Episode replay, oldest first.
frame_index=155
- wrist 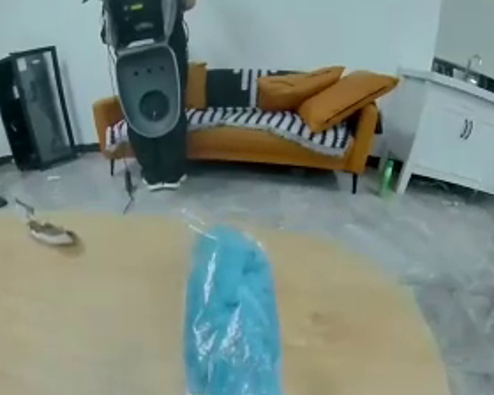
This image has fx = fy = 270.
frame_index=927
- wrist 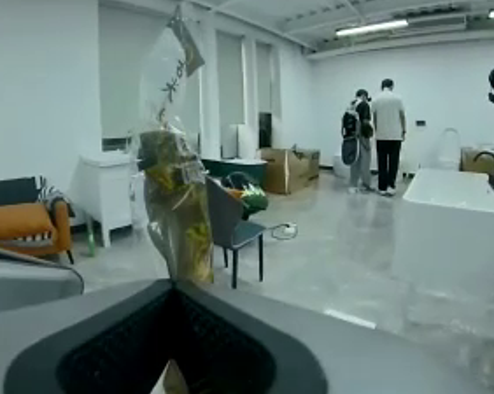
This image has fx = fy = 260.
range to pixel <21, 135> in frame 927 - 6 ft
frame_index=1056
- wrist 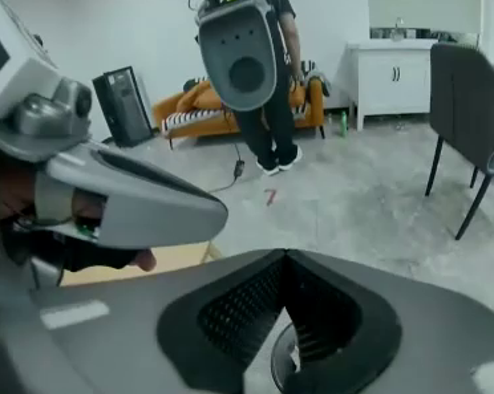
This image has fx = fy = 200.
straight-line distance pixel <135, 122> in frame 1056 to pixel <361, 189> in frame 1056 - 9 ft
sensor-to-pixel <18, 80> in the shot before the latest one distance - 5 ft
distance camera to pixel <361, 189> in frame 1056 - 4 ft
